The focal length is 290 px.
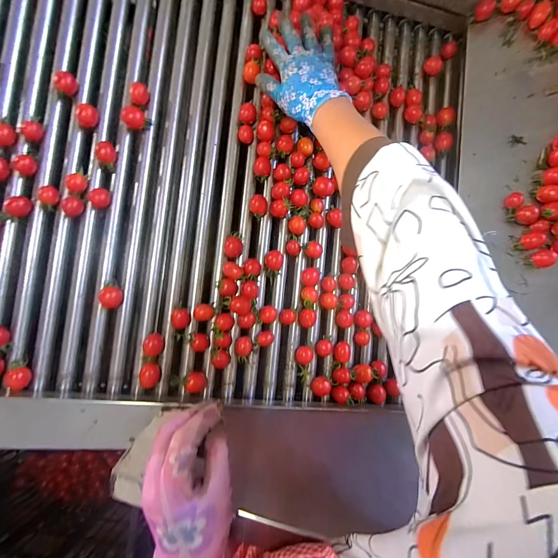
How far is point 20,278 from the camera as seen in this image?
1.247ft

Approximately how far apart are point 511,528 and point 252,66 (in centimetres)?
56.2

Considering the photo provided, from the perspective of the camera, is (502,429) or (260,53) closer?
(502,429)

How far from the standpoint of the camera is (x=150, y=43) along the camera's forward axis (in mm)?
437

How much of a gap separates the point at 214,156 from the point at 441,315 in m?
0.393

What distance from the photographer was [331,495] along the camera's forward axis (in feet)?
1.014

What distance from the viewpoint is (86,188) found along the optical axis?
39.8 centimetres

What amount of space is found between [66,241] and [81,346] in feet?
0.479

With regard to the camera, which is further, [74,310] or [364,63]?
[364,63]

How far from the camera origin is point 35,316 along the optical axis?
38.1 centimetres

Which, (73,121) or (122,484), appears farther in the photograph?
(73,121)

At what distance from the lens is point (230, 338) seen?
16.80 inches

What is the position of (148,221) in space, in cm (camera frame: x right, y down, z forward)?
(-19.3, -8.5, 42.5)

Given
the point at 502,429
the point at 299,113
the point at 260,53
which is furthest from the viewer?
the point at 260,53

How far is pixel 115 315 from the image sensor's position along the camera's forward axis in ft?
1.324

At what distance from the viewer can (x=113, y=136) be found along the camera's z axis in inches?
16.57

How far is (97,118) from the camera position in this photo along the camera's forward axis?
40.5 centimetres

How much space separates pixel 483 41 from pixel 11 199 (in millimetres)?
757

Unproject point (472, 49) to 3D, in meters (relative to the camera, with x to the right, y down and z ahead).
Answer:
(0.325, -0.386, 0.484)

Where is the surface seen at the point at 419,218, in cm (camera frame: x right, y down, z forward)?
(11.4, -4.9, 23.3)

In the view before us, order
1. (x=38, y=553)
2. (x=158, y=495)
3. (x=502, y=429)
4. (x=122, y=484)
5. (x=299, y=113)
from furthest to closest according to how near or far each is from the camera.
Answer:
(x=38, y=553) → (x=299, y=113) → (x=122, y=484) → (x=158, y=495) → (x=502, y=429)

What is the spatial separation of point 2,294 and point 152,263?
7.29 inches

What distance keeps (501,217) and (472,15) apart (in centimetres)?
34.9
